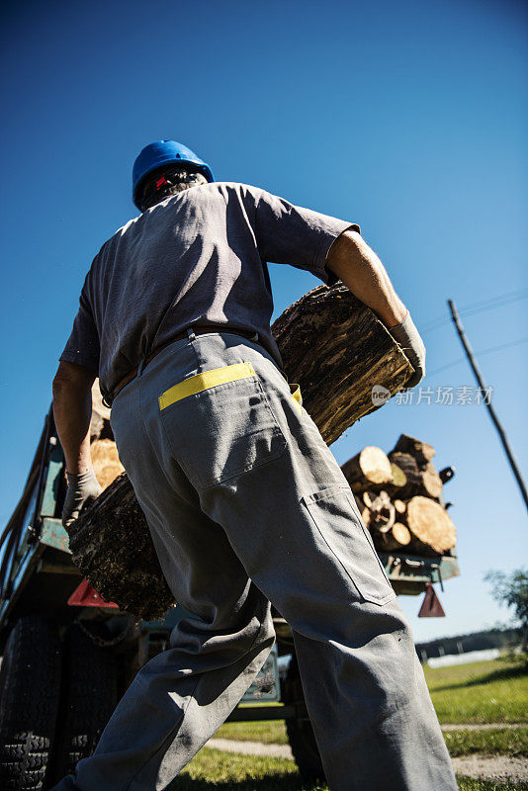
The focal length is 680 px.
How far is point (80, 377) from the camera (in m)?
1.915
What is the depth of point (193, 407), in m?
1.357
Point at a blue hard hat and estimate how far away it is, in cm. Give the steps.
Pixel: (163, 158)
Opposite edges: (132, 169), (195, 154)
Size in the image = √((195 - 132)² + (169 - 154)²) = 65 px
Actual size ≈ 19.5 cm
Distance = focal length × actual size / size in the image = 680 × 19.5 / 65 = 204.0 cm
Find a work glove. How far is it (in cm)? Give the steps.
Pixel: (410, 347)
Opposite edges: (407, 310), (419, 381)
Size in the image = √((419 - 407)² + (381 - 310)²) = 72 px
Actual size ≈ 17.4 cm
Distance = focal length × actual size / size in the image = 680 × 17.4 / 72 = 164.3 cm
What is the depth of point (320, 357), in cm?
186.6
